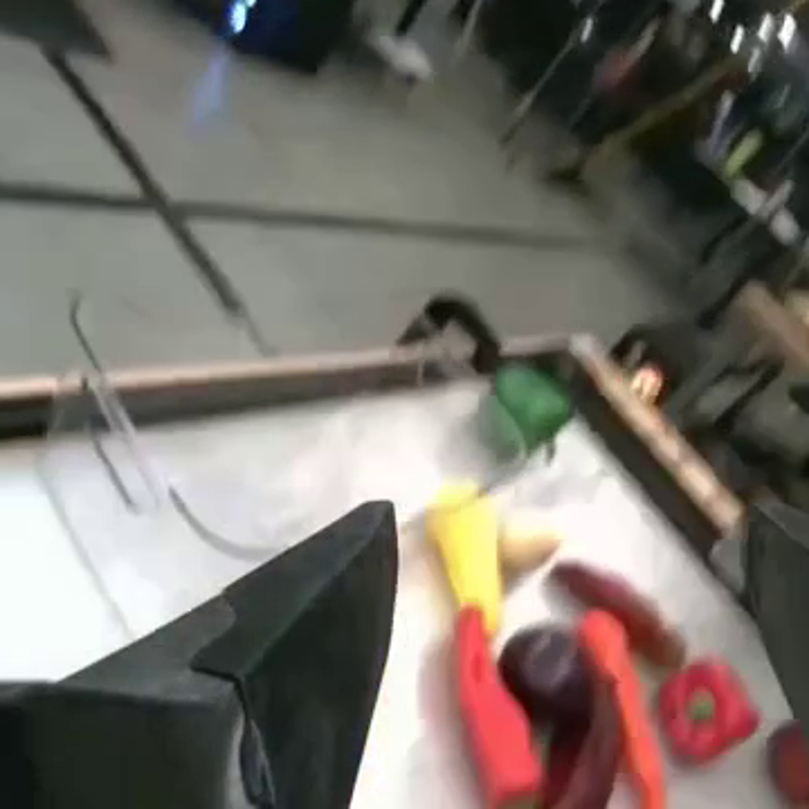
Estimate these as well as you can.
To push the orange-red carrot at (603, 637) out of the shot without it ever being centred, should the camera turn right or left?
left

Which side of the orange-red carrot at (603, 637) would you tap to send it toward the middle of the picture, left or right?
right

